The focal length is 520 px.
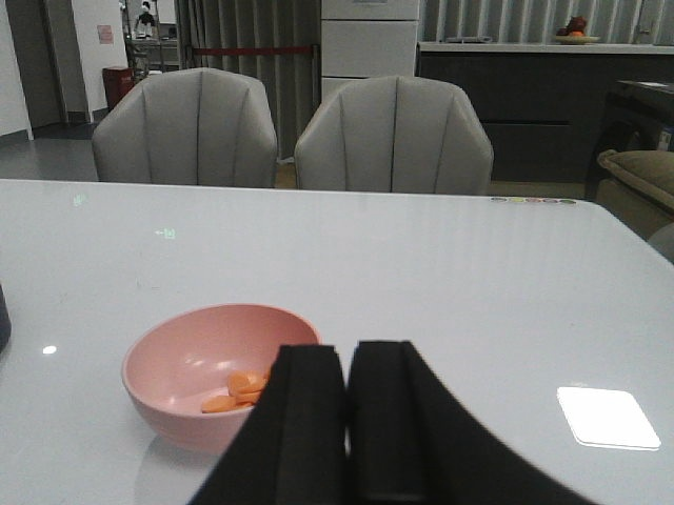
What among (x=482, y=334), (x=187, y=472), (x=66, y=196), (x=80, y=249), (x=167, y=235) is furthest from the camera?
(x=66, y=196)

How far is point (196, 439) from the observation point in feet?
1.019

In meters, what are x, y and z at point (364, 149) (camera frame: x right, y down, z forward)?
(0.081, -0.234, 1.342)

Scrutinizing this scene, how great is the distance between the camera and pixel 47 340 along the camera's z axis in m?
0.477

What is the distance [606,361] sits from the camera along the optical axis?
0.462 m

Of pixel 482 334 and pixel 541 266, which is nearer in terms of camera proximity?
pixel 482 334

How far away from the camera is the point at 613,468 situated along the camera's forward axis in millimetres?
347

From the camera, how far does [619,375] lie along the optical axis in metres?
0.442

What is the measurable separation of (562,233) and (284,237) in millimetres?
400

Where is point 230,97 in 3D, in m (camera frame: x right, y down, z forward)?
(-0.276, -0.381, 1.386)

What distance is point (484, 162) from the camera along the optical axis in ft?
3.954

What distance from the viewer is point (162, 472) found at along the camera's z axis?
1.109ft

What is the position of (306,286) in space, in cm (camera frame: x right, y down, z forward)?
(-3.0, 5.2, 58.5)

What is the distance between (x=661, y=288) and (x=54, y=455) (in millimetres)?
619

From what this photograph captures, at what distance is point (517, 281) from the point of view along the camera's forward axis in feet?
1.982

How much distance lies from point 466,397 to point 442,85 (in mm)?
1068

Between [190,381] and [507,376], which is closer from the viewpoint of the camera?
[190,381]

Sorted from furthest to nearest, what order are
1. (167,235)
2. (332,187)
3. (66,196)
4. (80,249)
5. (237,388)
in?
1. (332,187)
2. (66,196)
3. (167,235)
4. (80,249)
5. (237,388)

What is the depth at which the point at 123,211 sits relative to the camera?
0.811m

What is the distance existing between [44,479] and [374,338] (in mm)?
278

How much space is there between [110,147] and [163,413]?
1190mm

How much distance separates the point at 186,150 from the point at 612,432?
1.277 m
